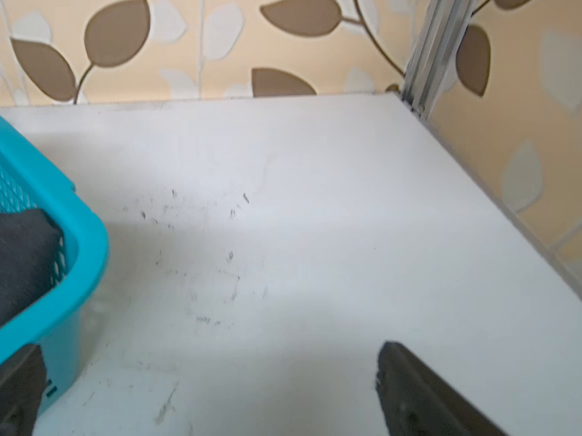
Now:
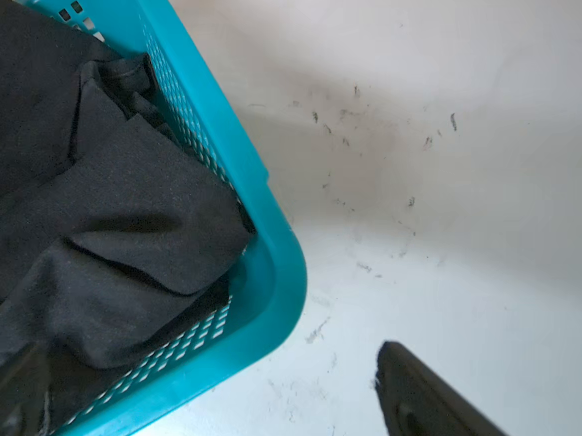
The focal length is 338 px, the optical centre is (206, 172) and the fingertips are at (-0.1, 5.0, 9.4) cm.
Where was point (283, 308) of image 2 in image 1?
[85, 266]
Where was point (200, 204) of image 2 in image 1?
[4, 225]
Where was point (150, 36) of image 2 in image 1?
out of view
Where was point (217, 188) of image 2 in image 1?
[24, 212]
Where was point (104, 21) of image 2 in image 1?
out of view
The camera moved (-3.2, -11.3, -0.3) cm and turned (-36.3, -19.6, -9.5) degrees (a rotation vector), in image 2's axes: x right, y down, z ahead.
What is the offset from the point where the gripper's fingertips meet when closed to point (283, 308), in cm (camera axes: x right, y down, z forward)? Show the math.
Same point in image 1: (85, 266)
Lens distortion: small
Corrected for the turn = (85, 266) rotated by (36.3, 19.6, 9.5) degrees = (211, 32)
Disparity in y = 32 - 308 = -276 px
Pixels from centre = 32 - 172 = -140 px
Depth = (focal length * move down - pixels from centre * move ahead) / disparity = (338 * (-11.3) - (-140) * (-0.3)) / (-276) = (-3819.4 - 42) / (-276) = -3861.4 / (-276) = 14.0 cm
Right of the camera ≈ 3.2 cm
Down from the camera ≈ 5.3 cm
From the fingertips = (right, down, depth) - fingertips = (3.2, 5.3, 14.0) - (-0.1, 5.0, 9.4) = (3.3, 0.3, 4.6) cm
Between the fingers? no
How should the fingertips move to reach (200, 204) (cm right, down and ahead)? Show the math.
Same point in image 1: (4, 225)
Lens distortion: small
Corrected for the turn = (4, 225) rotated by (36.3, 19.6, 9.5) degrees = (138, -23)
Disparity in y = -23 - 204 = -227 px
Pixels from centre = -23 - 172 = -195 px
Depth = (focal length * move down - pixels from centre * move ahead) / disparity = (338 * (-11.3) - (-195) * (-0.3)) / (-227) = (-3819.4 - 58.5) / (-227) = -3877.9 / (-227) = 17.1 cm
Right of the camera = (x - centre x) * depth / focal length = (200 - 206) * 17.1 / 338 = -0.3 cm
Down from the camera = (y - centre y) * depth / focal length = (204 - 172) * 17.1 / 338 = 1.6 cm
From the fingertips = (right, down, depth) - fingertips = (-0.3, 1.6, 17.1) - (-0.1, 5.0, 9.4) = (-0.2, -3.4, 7.7) cm
Between the fingers? no
